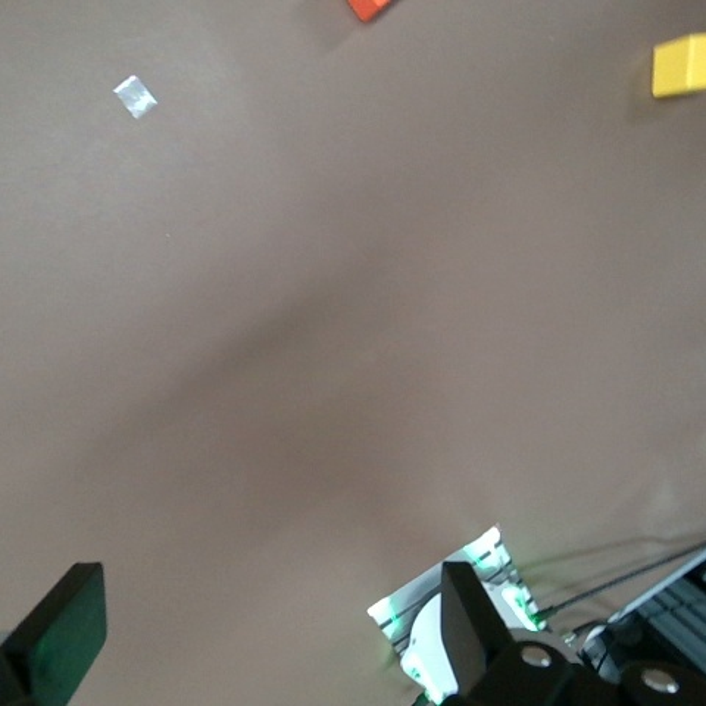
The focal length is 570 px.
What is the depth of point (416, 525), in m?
0.722
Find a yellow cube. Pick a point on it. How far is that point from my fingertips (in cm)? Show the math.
Where the fingertips would meet: at (274, 575), depth ≈ 16.4 cm
Yellow cube: at (693, 62), depth ≈ 58.5 cm
Ahead = object depth − fingertip depth = 58.5 − 16.4 = 42.1 cm
Right of the fingertips ≈ 40.7 cm
Down from the fingertips ≈ -37.0 cm
Distance = √(ahead² + right² + down²) = √(42.1² + 40.7² + (-37.0)²) = 69.3 cm
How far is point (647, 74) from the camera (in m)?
0.625
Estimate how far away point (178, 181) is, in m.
0.547
